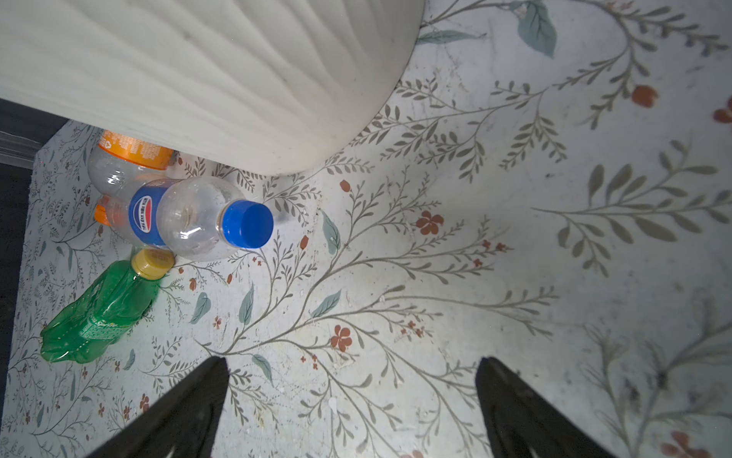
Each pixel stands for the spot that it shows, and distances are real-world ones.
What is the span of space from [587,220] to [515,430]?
9.4 centimetres

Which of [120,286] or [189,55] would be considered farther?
[120,286]

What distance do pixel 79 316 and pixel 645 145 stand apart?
44.2cm

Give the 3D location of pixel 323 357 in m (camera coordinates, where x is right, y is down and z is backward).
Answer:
(-0.029, 0.081, -0.175)

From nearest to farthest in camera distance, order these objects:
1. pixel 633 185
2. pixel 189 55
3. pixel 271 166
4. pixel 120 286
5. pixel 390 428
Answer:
pixel 189 55 → pixel 633 185 → pixel 390 428 → pixel 271 166 → pixel 120 286

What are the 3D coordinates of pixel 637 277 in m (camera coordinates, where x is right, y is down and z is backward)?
(0.115, 0.019, -0.116)

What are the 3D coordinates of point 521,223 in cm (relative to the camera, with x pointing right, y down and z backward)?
(7.9, -0.3, -13.6)

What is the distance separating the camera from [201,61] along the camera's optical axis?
9.1 centimetres

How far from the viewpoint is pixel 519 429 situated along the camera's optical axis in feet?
0.261

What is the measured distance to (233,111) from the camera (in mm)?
117

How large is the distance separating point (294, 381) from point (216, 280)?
4.44 inches

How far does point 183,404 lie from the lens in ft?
0.221

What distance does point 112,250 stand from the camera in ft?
1.043

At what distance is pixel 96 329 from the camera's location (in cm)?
23.3

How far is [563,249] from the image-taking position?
5.03 inches

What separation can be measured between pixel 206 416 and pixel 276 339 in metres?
0.117

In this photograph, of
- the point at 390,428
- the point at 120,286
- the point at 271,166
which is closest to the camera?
the point at 390,428

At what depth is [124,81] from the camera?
0.087 m

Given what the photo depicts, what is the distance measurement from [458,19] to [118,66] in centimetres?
17.6

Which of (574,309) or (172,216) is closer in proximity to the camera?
(574,309)

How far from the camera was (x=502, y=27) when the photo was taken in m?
0.150

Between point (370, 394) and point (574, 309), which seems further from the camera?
point (370, 394)

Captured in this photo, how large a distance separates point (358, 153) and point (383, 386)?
14.1 cm
